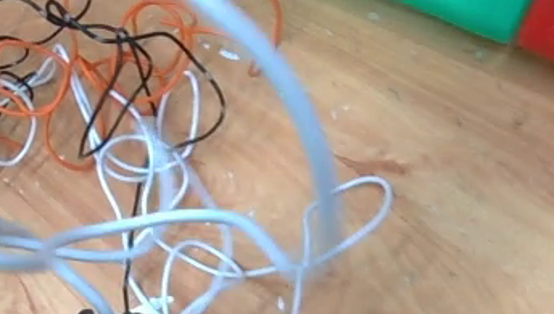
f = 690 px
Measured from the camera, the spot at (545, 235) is 9.1 inches away.
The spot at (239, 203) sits 10.0 inches from the camera.
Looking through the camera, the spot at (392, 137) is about 9.9 inches away.
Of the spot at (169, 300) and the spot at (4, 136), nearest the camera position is the spot at (169, 300).
